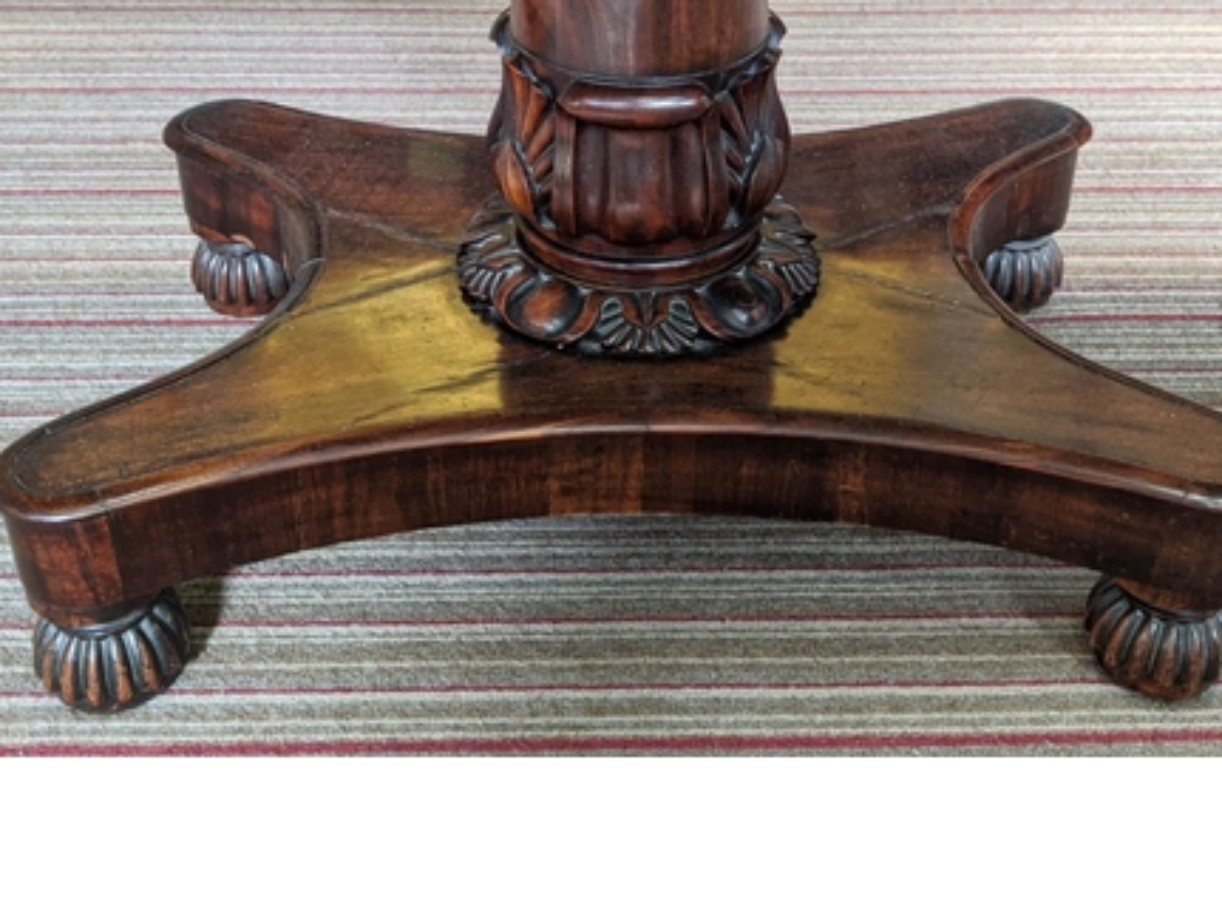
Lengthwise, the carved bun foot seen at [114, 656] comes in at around 0.09 meters.
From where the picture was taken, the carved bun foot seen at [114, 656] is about 1.51 meters away.
